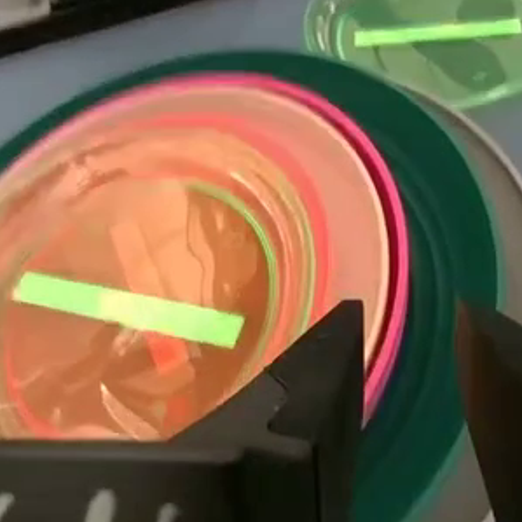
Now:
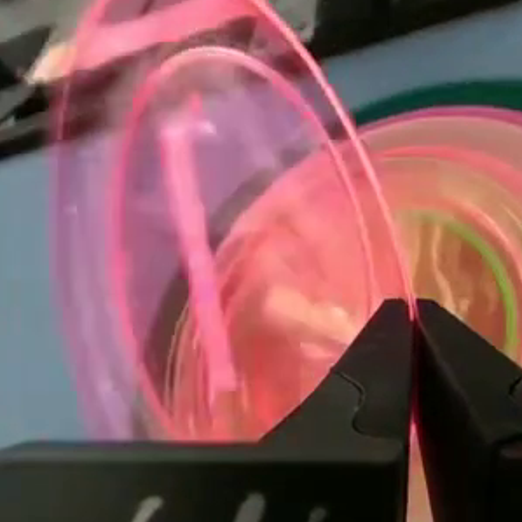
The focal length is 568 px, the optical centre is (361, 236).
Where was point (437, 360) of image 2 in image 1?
on the gripper
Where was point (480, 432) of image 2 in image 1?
on the gripper
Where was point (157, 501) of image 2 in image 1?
on the gripper
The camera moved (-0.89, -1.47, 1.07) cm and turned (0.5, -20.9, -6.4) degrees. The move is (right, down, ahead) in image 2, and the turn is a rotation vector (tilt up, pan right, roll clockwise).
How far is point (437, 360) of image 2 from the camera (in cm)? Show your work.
Same point in image 1: it moves with the camera, so can't triangulate
Depth ≈ 8.2 cm
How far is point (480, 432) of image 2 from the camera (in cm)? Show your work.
Same point in image 1: it moves with the camera, so can't triangulate
Depth ≈ 6.3 cm
